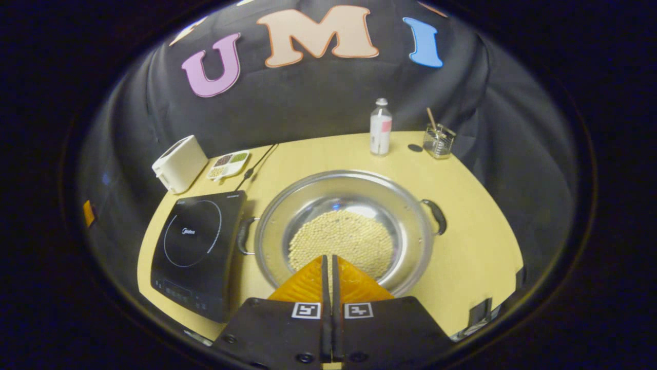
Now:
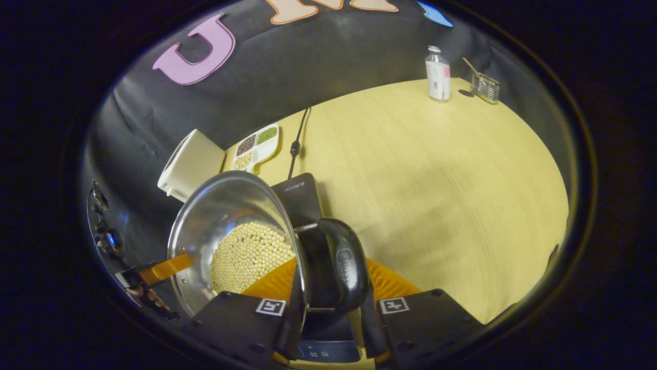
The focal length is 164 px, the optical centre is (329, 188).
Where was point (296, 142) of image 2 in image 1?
[252, 169]
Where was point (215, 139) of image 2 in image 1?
[204, 148]
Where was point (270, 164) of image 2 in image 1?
[231, 179]
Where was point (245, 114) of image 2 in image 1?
[231, 136]
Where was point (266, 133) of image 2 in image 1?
[239, 156]
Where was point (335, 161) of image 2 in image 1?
[268, 188]
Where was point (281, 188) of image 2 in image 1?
[226, 195]
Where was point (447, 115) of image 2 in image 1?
[374, 167]
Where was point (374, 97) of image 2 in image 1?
[326, 144]
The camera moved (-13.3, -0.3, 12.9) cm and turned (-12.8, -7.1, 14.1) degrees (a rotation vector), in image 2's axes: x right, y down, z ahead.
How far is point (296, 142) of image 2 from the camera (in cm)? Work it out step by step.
Match in image 1: (252, 169)
Lens distortion: too large to triangulate
Estimated depth ≈ 34.3 cm
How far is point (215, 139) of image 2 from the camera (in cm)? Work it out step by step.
Match in image 1: (204, 148)
Lens distortion: too large to triangulate
Estimated depth ≈ 46.7 cm
